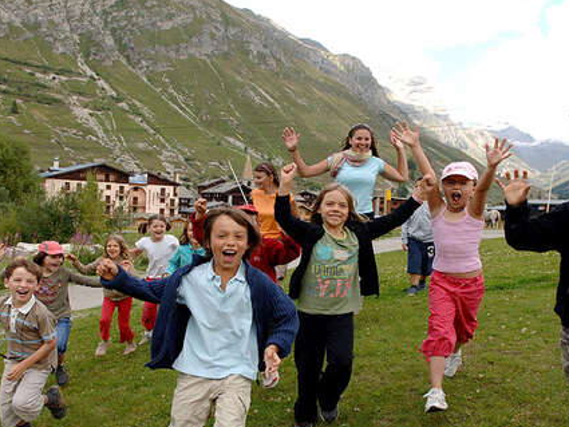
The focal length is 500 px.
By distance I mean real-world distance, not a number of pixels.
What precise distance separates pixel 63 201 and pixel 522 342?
2701 centimetres

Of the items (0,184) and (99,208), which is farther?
(0,184)

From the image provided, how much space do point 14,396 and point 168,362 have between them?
258 centimetres

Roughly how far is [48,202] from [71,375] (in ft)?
77.2

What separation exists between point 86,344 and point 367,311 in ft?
19.0

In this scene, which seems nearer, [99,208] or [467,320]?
[467,320]

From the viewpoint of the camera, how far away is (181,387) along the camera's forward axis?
3864mm

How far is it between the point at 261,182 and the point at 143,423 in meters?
3.43

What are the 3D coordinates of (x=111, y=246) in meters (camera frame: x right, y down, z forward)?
(-2.86, 0.55, 8.22)

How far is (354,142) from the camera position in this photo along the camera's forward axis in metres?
6.80

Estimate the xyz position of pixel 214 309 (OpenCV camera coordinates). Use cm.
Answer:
(-55, 76, 396)

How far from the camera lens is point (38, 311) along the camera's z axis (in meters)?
5.63

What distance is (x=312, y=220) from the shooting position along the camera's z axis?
17.9 feet

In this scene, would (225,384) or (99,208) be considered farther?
(99,208)

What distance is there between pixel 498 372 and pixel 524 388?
0.54 m

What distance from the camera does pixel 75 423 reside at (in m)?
6.11

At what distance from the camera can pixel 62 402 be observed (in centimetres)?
602

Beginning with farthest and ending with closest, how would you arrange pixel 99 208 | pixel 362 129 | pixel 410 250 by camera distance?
pixel 99 208
pixel 410 250
pixel 362 129

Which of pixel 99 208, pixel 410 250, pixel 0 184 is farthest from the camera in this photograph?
pixel 0 184

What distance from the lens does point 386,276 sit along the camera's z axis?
1467 cm

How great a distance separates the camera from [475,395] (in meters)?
5.78

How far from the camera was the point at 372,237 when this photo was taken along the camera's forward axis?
17.9 ft

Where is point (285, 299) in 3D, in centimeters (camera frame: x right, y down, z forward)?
(1, 70, 410)
